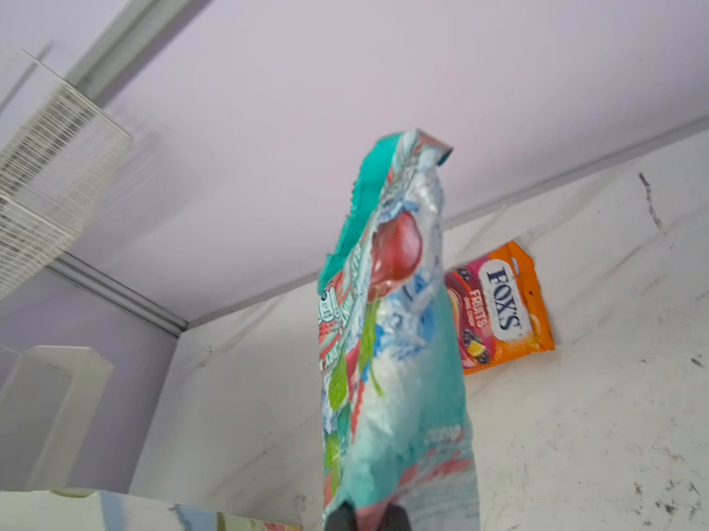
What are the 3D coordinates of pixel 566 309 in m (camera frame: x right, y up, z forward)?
(0.213, -0.042, 0.430)

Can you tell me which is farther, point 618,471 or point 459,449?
point 618,471

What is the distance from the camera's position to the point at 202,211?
0.663 m

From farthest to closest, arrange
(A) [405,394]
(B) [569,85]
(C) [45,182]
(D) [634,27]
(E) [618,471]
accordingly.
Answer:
(C) [45,182] > (B) [569,85] > (D) [634,27] > (E) [618,471] > (A) [405,394]

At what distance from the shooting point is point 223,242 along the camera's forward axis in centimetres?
71.6

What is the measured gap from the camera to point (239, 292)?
82.6 cm

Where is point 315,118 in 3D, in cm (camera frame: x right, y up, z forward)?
(-4.5, 15.9, 51.3)

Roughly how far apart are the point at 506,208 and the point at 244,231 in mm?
389

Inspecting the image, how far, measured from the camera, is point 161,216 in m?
0.682

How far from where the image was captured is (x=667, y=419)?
0.333 meters

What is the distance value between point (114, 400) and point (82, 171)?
0.422m

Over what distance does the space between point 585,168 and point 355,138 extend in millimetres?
272

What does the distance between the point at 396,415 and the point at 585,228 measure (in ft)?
1.474

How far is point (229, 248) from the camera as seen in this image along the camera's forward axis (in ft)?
2.383

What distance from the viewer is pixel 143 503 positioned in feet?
1.012

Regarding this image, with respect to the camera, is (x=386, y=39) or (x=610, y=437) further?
(x=386, y=39)

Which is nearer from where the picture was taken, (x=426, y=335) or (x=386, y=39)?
(x=426, y=335)

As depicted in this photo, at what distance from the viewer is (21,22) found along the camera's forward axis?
1.519 feet

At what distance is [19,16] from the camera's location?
0.458 meters

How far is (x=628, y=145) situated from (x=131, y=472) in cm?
90.1

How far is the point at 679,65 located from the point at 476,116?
19.1cm

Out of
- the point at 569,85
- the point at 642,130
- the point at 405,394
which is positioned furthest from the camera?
the point at 642,130

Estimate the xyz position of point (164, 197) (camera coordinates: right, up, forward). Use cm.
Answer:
(-28.0, 9.3, 65.0)
